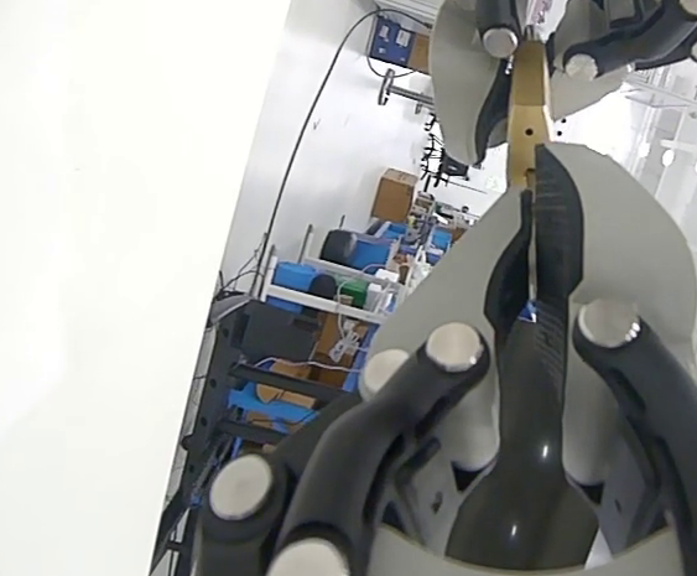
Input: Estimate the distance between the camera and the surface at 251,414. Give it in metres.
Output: 3.17 m
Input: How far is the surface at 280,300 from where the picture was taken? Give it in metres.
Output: 3.53 m
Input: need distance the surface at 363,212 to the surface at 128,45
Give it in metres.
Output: 5.58 m
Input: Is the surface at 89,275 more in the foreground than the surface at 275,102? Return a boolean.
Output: True
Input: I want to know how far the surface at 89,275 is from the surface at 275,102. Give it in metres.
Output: 2.42 m
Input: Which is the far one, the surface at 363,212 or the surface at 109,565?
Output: The surface at 363,212
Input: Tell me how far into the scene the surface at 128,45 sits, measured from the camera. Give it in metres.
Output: 0.30 m
